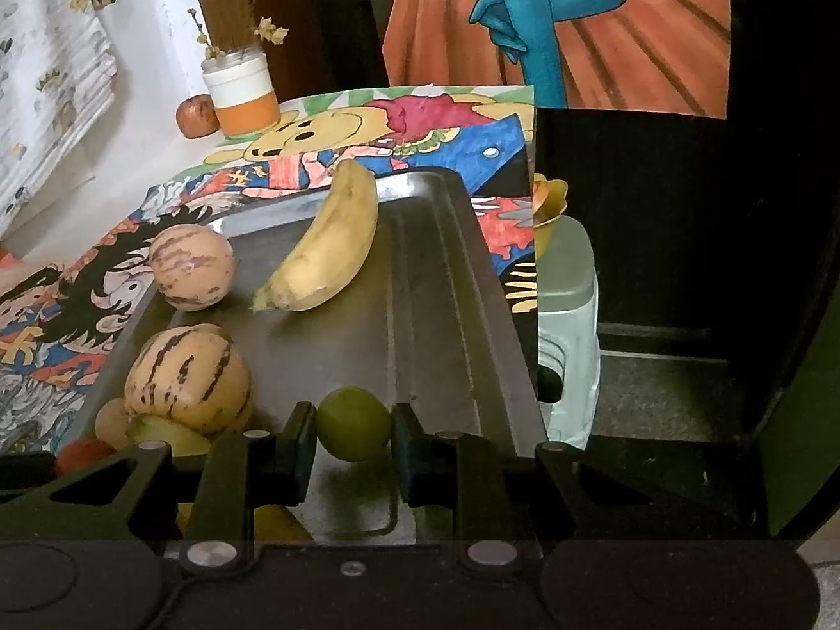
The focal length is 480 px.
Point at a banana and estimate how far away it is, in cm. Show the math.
Pixel: (324, 262)
Edge pixels: (304, 235), (359, 270)
Size in pixels = sqrt((359 - 304)**2 + (270 - 235)**2) = 65 px
Real size ~ 3.4 cm
Depth = focal length * real size / size in pixels = 480 * 3.4 / 65 = 25.1 cm
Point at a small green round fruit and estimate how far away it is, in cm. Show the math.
Pixel: (353, 420)
Edge pixels: (325, 397), (379, 452)
Size in pixels = sqrt((379 - 325)**2 + (452 - 397)**2) = 77 px
Real size ~ 2.3 cm
Depth = focal length * real size / size in pixels = 480 * 2.3 / 77 = 14.3 cm
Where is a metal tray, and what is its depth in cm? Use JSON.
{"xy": [420, 328], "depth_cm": 21.7}
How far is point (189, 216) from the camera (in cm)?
41.0
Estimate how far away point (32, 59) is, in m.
0.388
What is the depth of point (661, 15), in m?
0.527
